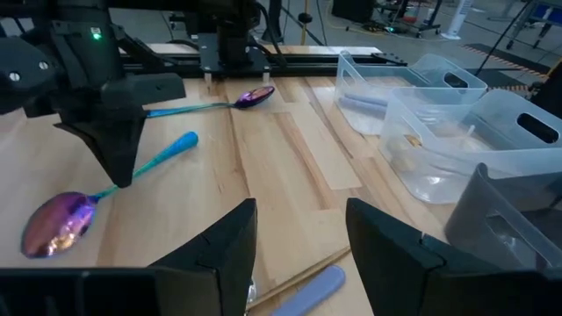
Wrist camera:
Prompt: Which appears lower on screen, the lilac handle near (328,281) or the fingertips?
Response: the lilac handle near (328,281)

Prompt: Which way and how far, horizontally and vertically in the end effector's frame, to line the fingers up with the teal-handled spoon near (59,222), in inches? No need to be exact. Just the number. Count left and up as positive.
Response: (8, -3)

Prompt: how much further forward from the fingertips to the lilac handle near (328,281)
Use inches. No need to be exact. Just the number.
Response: 4

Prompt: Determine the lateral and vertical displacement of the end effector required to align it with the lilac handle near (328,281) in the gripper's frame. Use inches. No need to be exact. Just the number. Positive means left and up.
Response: (-1, -5)

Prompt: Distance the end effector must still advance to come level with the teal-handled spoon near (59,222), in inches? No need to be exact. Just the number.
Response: 4

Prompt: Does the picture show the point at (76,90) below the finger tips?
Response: no

